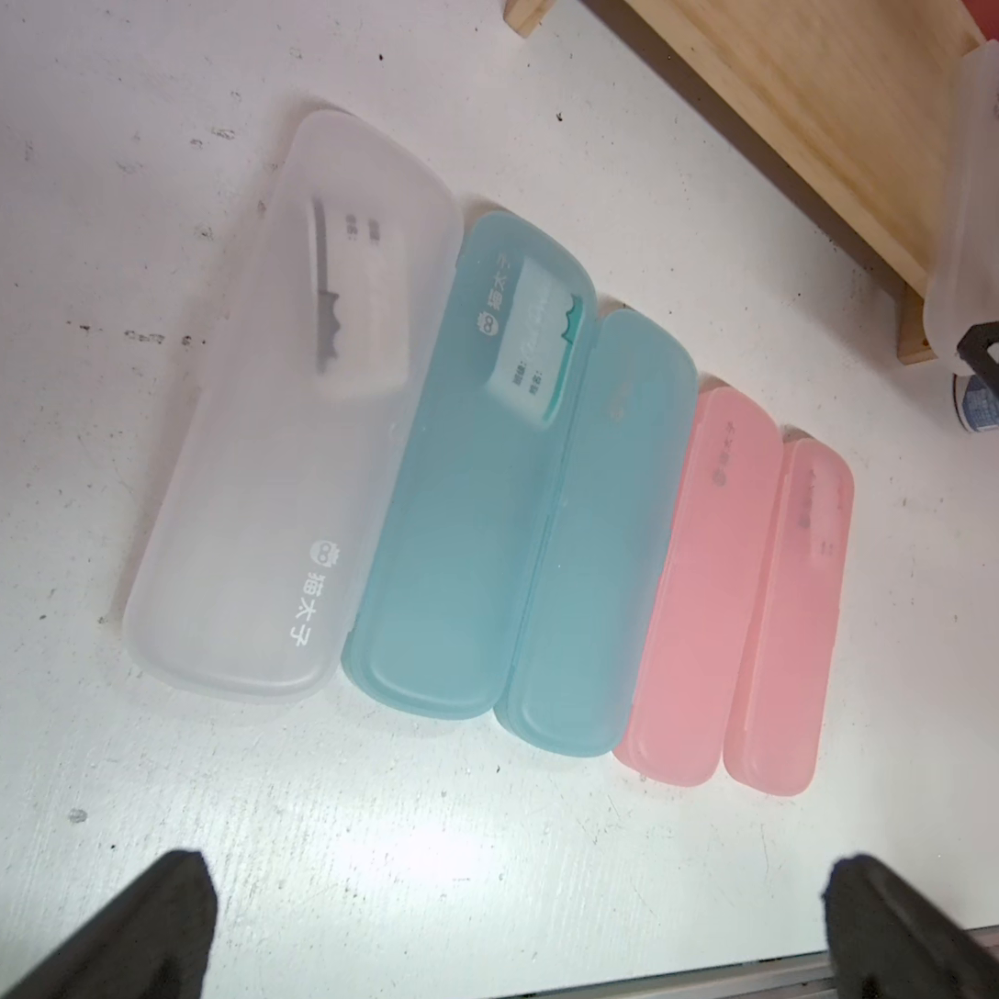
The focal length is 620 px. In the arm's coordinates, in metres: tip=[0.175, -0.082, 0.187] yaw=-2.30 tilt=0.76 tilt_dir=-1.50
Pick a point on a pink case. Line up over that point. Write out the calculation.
Pink case: pixel (700, 622)
Going straight down, the gripper lands at: (297, 705)
Offset right in the picture ≈ 0.228 m
Offset up in the picture ≈ 0.018 m
Picture right, in the arm's axes = (cos(yaw), sin(yaw)) = (cos(-2.30), sin(-2.30)) = (-0.666, -0.746)
Picture up, in the arm's axes = (-sin(yaw), cos(yaw)) = (0.746, -0.666)
Move = offset right × picture right + offset up × picture up = 0.228 × (-0.666, -0.746) + 0.018 × (0.746, -0.666) = (-0.138, -0.182) m
Target = tip + move = (0.175, -0.082) + (-0.138, -0.182) = (0.037, -0.264) m
Length of the move = √((-0.138)² + (-0.182)²) = 0.228 m
Lined up before the move (within 0.02 m)? 0.228 ≥ 0.02, so no
